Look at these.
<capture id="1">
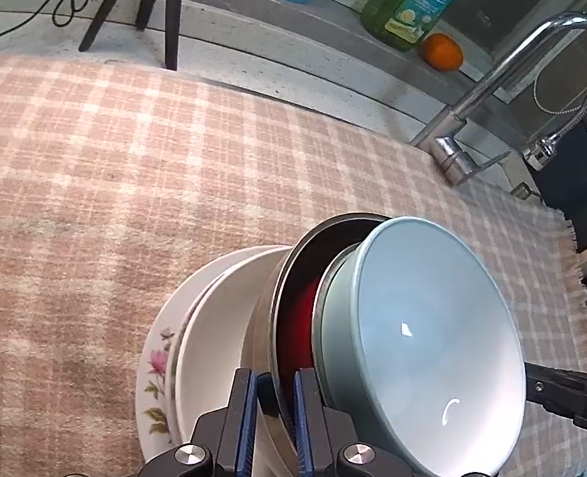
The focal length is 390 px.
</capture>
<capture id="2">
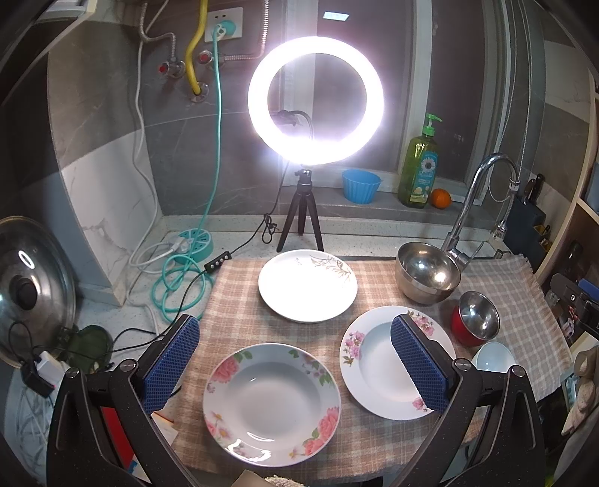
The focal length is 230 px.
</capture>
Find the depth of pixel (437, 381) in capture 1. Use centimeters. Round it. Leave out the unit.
15
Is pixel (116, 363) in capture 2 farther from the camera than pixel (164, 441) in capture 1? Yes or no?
Yes.
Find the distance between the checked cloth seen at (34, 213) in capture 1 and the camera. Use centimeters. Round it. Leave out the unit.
21
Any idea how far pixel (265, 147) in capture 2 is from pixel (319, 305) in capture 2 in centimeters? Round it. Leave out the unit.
38
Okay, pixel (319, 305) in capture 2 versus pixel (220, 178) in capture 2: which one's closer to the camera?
pixel (319, 305) in capture 2
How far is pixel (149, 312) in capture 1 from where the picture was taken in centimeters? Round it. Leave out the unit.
21
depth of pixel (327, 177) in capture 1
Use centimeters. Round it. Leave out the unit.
36
